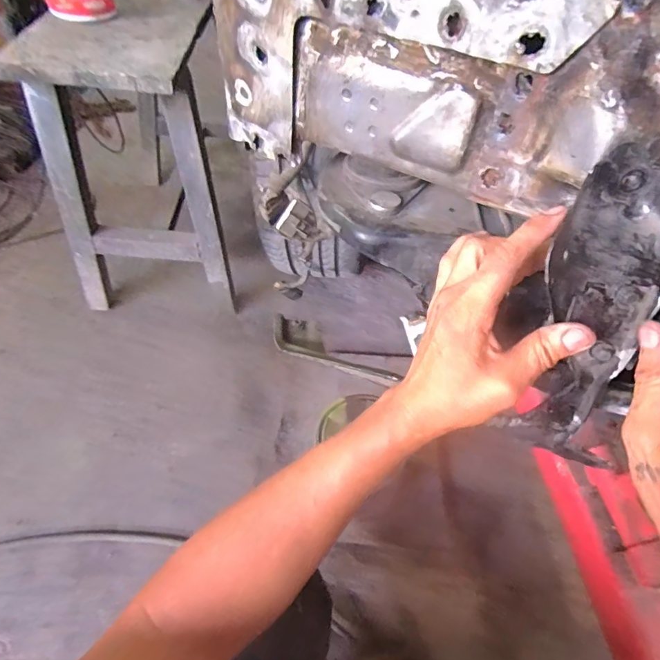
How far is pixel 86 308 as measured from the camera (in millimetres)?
1137

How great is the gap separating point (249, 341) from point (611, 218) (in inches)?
37.57

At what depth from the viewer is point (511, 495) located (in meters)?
0.850

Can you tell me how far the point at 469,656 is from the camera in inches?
30.16

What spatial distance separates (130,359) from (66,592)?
48.2 centimetres

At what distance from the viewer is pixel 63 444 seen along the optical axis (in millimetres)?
926

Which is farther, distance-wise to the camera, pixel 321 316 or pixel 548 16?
pixel 321 316

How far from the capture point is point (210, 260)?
101.1cm

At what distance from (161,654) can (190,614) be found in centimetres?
2.5

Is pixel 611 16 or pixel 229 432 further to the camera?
pixel 229 432

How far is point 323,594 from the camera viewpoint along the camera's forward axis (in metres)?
0.607

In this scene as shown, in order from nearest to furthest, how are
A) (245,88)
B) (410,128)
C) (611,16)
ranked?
(611,16) < (410,128) < (245,88)

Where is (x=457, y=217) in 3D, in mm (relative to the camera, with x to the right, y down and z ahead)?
(108, -95, 350)

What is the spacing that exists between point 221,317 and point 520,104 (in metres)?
1.010

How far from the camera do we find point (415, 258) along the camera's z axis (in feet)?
1.141

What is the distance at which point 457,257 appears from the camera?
0.978ft

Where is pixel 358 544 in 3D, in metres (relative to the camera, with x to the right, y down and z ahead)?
(0.058, 0.406, 0.817)

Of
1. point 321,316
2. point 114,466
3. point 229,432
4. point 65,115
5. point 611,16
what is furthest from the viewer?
point 321,316

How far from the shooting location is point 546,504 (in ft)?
2.731

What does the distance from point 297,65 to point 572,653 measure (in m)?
0.982

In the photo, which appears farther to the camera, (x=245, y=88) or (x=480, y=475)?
(x=480, y=475)

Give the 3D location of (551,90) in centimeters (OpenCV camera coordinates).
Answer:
(12.8, -13.8, 23.3)

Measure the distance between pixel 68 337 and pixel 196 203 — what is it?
0.500 metres
